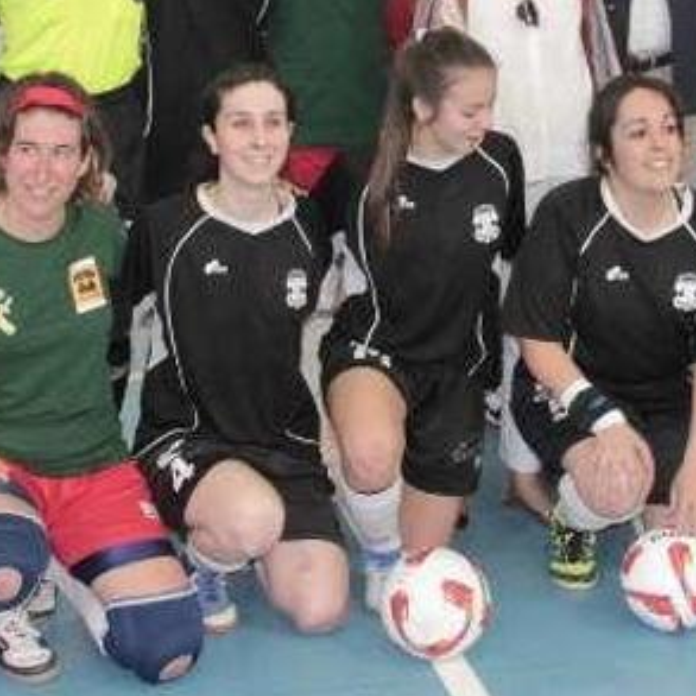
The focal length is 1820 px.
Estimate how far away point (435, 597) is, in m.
3.629
